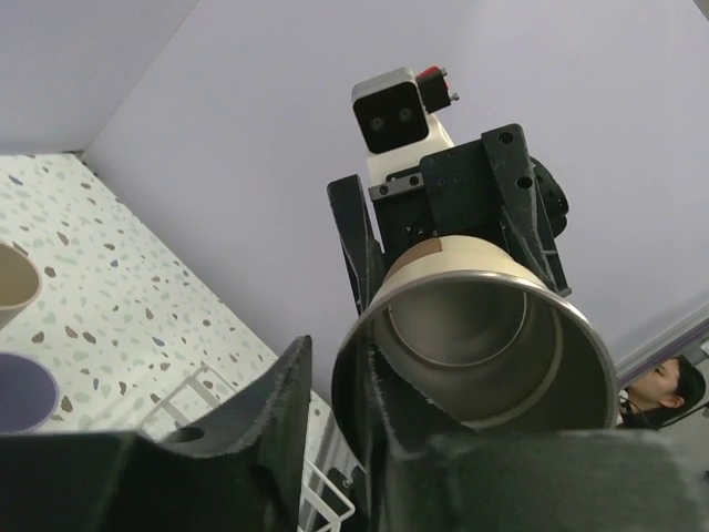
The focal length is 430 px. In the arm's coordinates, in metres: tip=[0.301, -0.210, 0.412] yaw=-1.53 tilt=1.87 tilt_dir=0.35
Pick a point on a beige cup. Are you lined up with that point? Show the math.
Beige cup: pixel (20, 279)
Where the gripper would land if lowered vertically: (337, 340)
Gap right in the picture ≈ -0.163 m
Gap up in the picture ≈ 0.253 m
Picture right, in the arm's axes = (cos(yaw), sin(yaw)) = (cos(-1.53), sin(-1.53)) = (0.041, -0.999)
Picture up, in the arm's axes = (-sin(yaw), cos(yaw)) = (0.999, 0.041)
Move = gap right * picture right + gap up * picture up = -0.163 * (0.041, -0.999) + 0.253 * (0.999, 0.041) = (0.246, 0.173) m
New position = tip + move = (0.301, -0.210) + (0.246, 0.173) = (0.547, -0.037) m
Distance to move = sqrt(0.246^2 + 0.173^2) = 0.301 m
Lined up (within 0.02 m)? 0.301 >= 0.02, so no
